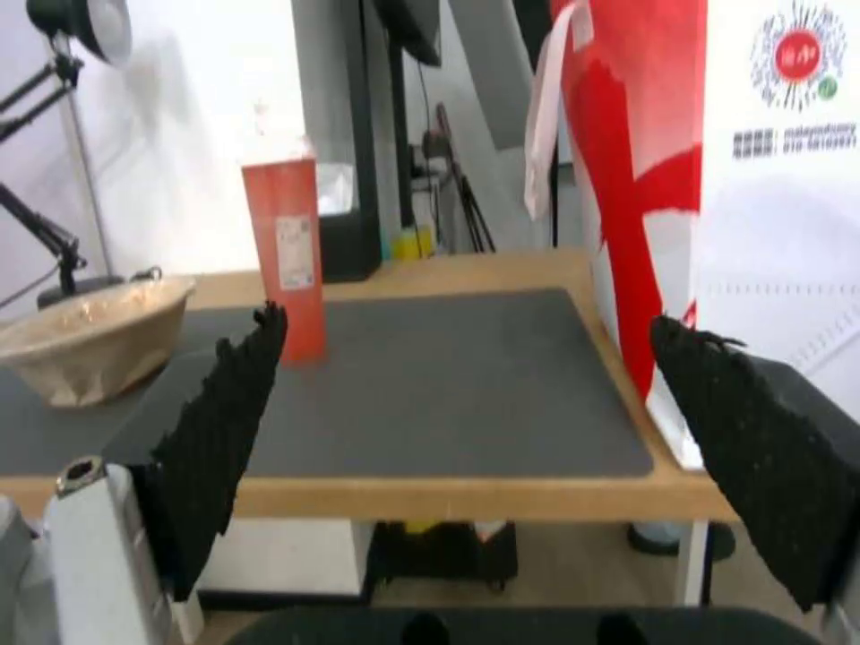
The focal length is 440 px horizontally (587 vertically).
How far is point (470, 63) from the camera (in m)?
2.050
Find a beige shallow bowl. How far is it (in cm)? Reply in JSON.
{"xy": [90, 335], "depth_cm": 42.0}
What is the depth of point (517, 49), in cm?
171.3
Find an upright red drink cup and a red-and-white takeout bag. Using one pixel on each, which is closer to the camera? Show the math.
Upright red drink cup: at (287, 259), depth ≈ 47.1 cm
Red-and-white takeout bag: at (718, 180), depth ≈ 26.4 cm
Depths: 26.4 < 47.1
Answer: red-and-white takeout bag
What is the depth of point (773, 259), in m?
0.262
